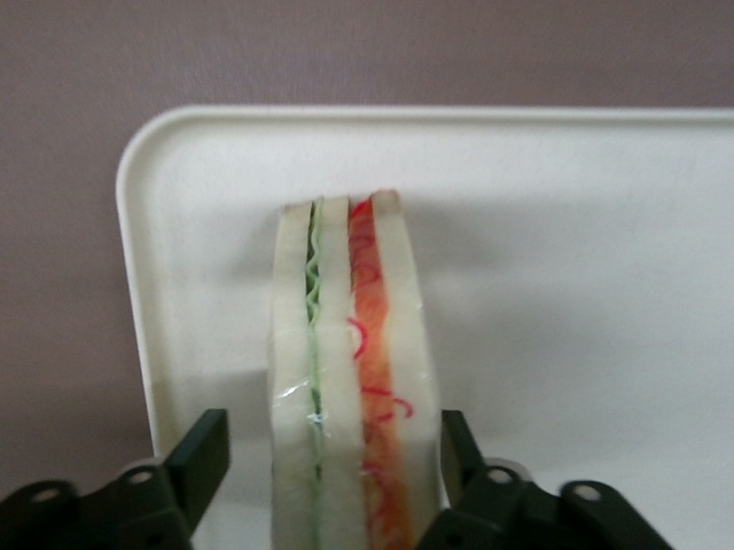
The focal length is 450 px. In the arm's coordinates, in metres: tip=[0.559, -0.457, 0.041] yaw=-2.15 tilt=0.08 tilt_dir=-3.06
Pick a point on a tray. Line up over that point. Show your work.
Tray: pixel (574, 228)
Going straight down, the gripper lands at: (337, 423)
Error right in the picture ≈ 0.103 m
Error up in the picture ≈ 0.066 m
Picture right, in the arm's axes = (cos(yaw), sin(yaw)) = (cos(-2.15), sin(-2.15)) = (-0.547, -0.837)
Picture up, in the arm's axes = (-sin(yaw), cos(yaw)) = (0.837, -0.547)
Move = error right × picture right + error up × picture up = 0.103 × (-0.547, -0.837) + 0.066 × (0.837, -0.547) = (-0.001, -0.122) m
New position = tip + move = (0.559, -0.457) + (-0.001, -0.122) = (0.558, -0.579) m
Distance to move = √((-0.001)² + (-0.122)²) = 0.122 m
Lined up before the move (within 0.02 m)? 0.122 ≥ 0.02, so no
